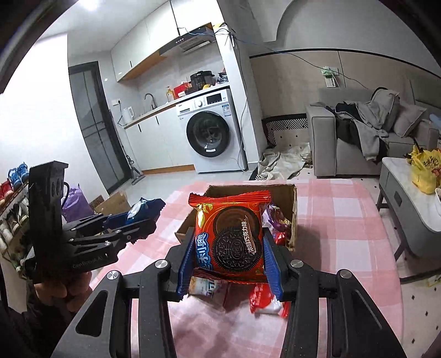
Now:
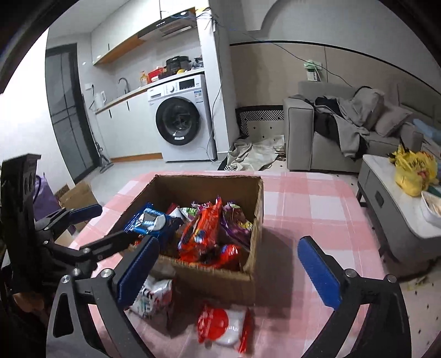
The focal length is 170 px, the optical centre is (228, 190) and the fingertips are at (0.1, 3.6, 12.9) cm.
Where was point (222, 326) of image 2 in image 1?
[270, 297]
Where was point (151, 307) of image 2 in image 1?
[215, 286]
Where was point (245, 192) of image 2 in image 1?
[283, 196]
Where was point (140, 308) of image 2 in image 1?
[204, 287]
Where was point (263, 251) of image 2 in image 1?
[298, 241]
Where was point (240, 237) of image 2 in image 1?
[282, 229]
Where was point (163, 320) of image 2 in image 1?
[221, 299]
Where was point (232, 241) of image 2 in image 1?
[277, 232]
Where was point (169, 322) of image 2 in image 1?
[225, 300]
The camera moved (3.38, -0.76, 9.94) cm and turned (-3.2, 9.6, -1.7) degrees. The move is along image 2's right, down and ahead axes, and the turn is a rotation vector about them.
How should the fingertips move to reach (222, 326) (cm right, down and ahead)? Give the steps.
Same point in image 1: (270, 297)
Lens distortion: too large to triangulate
Estimated depth ~ 17.9 cm
Right of the camera ~ -0.8 cm
Down from the camera ~ 19.0 cm
Offset = (right, down, depth) - fingertips = (-0.8, 19.0, 17.9) - (0.1, 3.6, 12.9) = (-0.9, 15.4, 5.0) cm
Between the fingers? no
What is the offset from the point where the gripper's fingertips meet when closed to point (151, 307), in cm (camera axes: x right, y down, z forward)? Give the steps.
Same point in image 1: (215, 286)
Lens distortion: too large to triangulate
Estimated depth ~ 18.0 cm
Right of the camera ~ -10.9 cm
Down from the camera ~ 16.8 cm
Offset = (right, down, depth) - fingertips = (-10.9, 16.8, 18.0) - (0.1, 3.6, 12.9) = (-11.0, 13.2, 5.1) cm
Between the fingers? no
